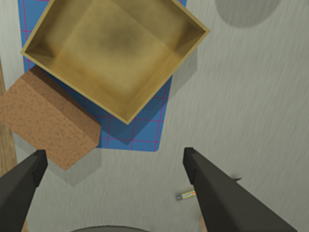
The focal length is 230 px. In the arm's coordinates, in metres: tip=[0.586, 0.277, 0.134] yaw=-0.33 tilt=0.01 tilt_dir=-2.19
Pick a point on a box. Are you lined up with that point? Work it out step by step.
Box: at (48, 118)
Spot straight below the gripper: (118, 70)
Gap right in the picture ≈ -0.104 m
Gap up in the picture ≈ -0.054 m
Picture right, in the arm's axes = (cos(yaw), sin(yaw)) = (cos(-0.33), sin(-0.33)) = (0.946, -0.324)
Picture up, in the arm's axes = (-sin(yaw), cos(yaw)) = (0.324, 0.946)
Move = gap right × picture right + gap up × picture up = -0.104 × (0.946, -0.324) + (-0.054) × (0.324, 0.946) = (-0.116, -0.017) m
Goal = tip + move = (0.586, 0.277) + (-0.116, -0.017) = (0.470, 0.260) m
Length of the move = √((-0.116)² + (-0.017)²) = 0.117 m
Lined up (within 0.02 m)? 0.117 ≥ 0.02, so no
